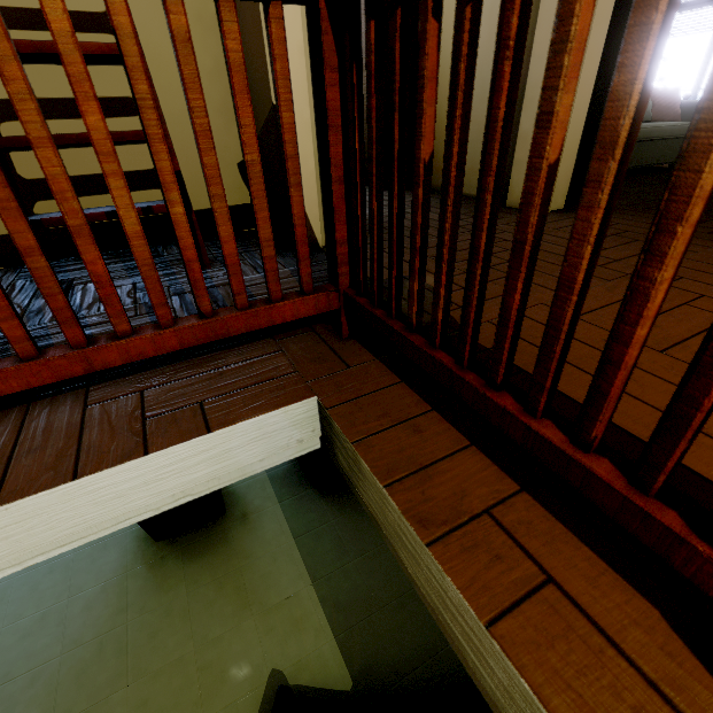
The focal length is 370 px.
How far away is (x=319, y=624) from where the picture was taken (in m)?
3.16

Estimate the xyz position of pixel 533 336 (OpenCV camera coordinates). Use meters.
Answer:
(0.59, -0.06, 1.24)

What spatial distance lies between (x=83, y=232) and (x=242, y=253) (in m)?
1.42

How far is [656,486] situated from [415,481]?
397 millimetres

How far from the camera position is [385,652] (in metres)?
2.97

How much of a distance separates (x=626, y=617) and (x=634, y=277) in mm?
494

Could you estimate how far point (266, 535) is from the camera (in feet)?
12.7

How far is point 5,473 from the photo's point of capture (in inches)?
32.3

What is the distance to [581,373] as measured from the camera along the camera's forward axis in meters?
1.05

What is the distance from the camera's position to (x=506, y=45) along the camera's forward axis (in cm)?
51

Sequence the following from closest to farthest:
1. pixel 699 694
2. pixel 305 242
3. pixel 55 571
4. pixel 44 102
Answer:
1. pixel 699 694
2. pixel 305 242
3. pixel 44 102
4. pixel 55 571

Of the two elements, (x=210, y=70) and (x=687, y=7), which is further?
(x=687, y=7)

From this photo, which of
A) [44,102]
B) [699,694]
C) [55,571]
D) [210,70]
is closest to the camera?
[699,694]

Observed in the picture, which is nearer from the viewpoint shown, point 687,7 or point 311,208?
point 311,208

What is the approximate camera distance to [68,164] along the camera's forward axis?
81.7 inches

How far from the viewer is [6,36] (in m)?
0.66

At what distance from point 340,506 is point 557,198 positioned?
11.8 ft

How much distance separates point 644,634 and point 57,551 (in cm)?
117

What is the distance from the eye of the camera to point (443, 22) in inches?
125

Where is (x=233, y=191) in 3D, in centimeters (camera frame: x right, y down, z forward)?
(-84, -113, 253)

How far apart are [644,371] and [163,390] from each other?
4.53 feet

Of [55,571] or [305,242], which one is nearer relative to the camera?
[305,242]

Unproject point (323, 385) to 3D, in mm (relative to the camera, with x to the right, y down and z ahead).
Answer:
(-96, 84, 1055)
